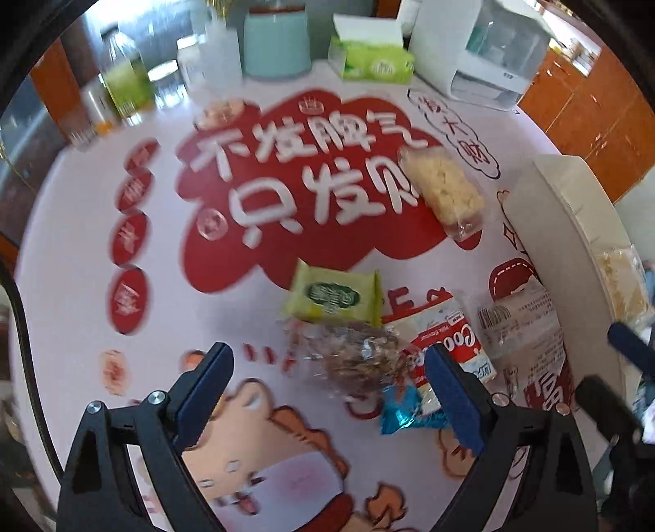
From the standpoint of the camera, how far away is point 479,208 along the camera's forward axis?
206 millimetres

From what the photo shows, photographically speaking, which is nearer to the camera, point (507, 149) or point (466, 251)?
point (466, 251)

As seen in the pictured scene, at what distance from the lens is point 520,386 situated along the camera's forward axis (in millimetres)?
136

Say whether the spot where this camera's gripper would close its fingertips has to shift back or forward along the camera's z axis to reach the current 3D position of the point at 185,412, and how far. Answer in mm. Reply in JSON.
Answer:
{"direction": "back", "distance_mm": 66}

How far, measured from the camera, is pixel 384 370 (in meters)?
0.145

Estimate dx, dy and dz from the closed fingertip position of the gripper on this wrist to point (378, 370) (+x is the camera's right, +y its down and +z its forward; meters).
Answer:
(0.032, 0.023, 0.015)

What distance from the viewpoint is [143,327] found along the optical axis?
16.7cm

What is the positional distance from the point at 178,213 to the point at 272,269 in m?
0.116

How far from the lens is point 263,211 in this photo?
21.3 centimetres

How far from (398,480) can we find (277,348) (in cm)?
14.4

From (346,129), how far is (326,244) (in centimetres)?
16.4

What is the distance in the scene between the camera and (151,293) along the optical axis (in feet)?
0.585

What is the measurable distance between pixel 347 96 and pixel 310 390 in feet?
1.217

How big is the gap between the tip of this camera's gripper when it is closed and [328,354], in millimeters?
30

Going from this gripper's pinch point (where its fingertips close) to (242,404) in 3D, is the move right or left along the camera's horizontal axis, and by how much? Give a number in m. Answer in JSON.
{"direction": "left", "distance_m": 0.059}

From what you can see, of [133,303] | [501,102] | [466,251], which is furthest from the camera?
[501,102]

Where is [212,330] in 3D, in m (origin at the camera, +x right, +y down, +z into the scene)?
(-0.085, 0.040, 0.174)

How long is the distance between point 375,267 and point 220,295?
12.5cm

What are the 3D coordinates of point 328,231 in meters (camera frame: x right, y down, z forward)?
(0.002, -0.039, 0.211)

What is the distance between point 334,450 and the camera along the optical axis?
15.0 centimetres

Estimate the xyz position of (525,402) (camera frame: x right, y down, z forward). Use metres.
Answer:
(0.196, 0.122, 0.166)

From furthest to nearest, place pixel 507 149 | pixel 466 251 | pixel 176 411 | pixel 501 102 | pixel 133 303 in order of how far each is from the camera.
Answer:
1. pixel 501 102
2. pixel 507 149
3. pixel 466 251
4. pixel 133 303
5. pixel 176 411

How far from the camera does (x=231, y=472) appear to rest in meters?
0.136

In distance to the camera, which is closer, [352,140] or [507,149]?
[352,140]

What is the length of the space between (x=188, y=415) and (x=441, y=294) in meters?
0.199

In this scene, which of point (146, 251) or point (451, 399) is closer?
point (451, 399)

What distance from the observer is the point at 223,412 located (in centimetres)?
15.3
